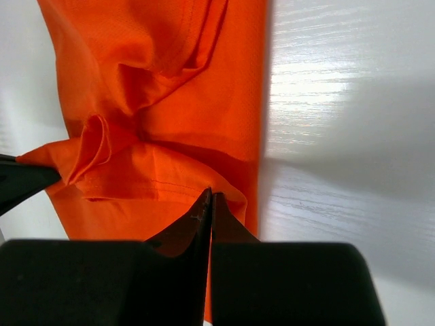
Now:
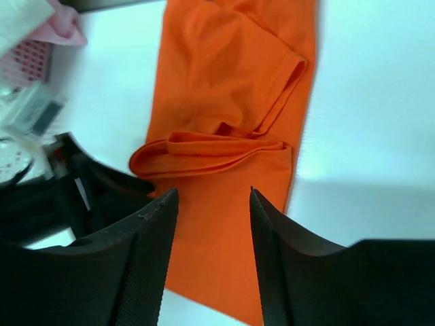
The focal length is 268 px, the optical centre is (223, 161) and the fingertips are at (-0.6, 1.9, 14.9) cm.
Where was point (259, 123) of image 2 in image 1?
[192, 50]
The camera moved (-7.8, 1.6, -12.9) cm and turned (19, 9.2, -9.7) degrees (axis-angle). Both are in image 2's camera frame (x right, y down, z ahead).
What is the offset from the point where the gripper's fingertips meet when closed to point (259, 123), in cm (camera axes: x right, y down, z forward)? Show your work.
Match in image 1: (192, 50)
Lens distortion: small
Corrected for the turn = (192, 50) rotated by (-19, -9.2, 9.7) degrees = (162, 136)
Parallax in x = 162 - 259 = -97 px
Pixels from centre = 162 - 223 = -61 px
Depth = (focal length · move right - pixels from centre · move ahead) / parallax = (268 · (-7.8) - (-61) · (-12.9)) / (-97) = (-2090.4 - 786.9) / (-97) = -2877.3 / (-97) = 29.7 cm
Right of the camera = (x - centre x) · depth / focal length = (259 - 223) · 29.7 / 268 = 4.0 cm
Down from the camera = (y - centre y) · depth / focal length = (123 - 161) · 29.7 / 268 = -4.2 cm
From the fingertips = (right, down, depth) - fingertips = (4.0, -4.2, 29.7) - (-0.6, 1.9, 14.9) = (4.6, -6.1, 14.8) cm
Would the fingertips close on that exact spot? no
